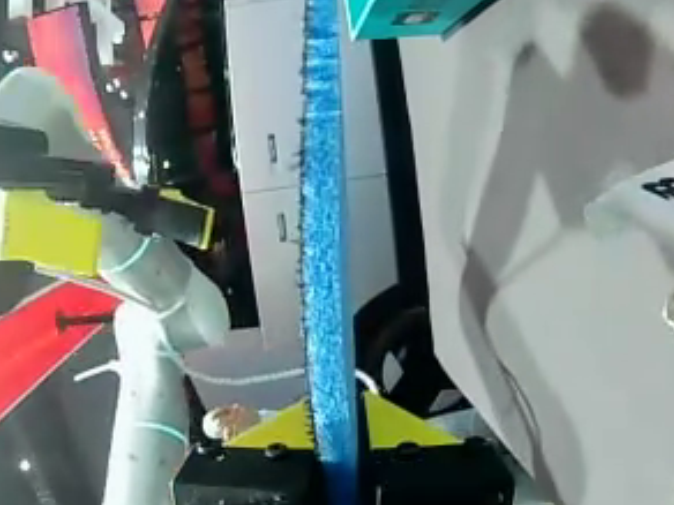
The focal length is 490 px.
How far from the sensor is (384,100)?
2.51m

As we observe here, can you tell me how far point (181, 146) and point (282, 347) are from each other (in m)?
1.25

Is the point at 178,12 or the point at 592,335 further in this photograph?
the point at 178,12

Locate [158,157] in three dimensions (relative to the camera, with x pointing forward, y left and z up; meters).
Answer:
(2.568, 0.999, 0.518)

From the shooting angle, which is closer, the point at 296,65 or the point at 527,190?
the point at 527,190

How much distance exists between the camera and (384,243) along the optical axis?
2649 millimetres

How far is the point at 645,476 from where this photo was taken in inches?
13.08

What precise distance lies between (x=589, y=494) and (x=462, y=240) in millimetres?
440

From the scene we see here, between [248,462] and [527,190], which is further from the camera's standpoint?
[527,190]

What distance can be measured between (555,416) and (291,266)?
2.17 metres

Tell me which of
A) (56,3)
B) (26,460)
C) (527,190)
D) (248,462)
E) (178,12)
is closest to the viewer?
(248,462)

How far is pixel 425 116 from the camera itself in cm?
83.8

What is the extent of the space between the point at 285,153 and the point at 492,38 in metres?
2.08

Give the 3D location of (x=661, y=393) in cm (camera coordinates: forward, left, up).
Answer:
(31.3, -25.4, -11.6)

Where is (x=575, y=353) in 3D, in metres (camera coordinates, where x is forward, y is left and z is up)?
(0.451, -0.242, -0.107)

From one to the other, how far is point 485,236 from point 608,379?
0.30 meters

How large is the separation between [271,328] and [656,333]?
2.45 m

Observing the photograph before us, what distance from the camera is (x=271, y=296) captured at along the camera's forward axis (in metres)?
2.64

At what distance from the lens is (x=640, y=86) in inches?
11.40

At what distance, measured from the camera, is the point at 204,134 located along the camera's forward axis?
8.471ft

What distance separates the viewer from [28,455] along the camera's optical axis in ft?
14.54

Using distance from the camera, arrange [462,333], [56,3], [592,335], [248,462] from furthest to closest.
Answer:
1. [56,3]
2. [462,333]
3. [592,335]
4. [248,462]

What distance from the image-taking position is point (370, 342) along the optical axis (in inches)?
105.99
